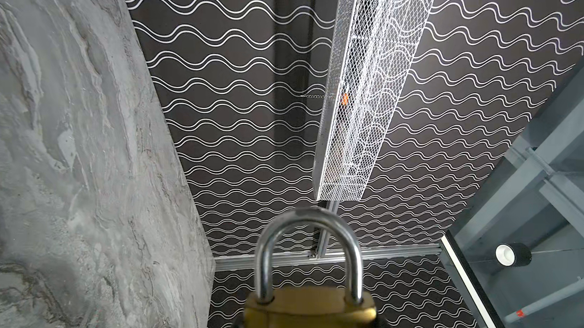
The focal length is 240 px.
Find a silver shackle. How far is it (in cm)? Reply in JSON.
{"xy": [317, 216], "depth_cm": 8.2}
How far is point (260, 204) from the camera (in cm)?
73.9
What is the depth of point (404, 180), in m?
0.764
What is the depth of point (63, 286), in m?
0.227
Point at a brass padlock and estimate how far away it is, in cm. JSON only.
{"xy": [308, 326], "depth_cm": 7.8}
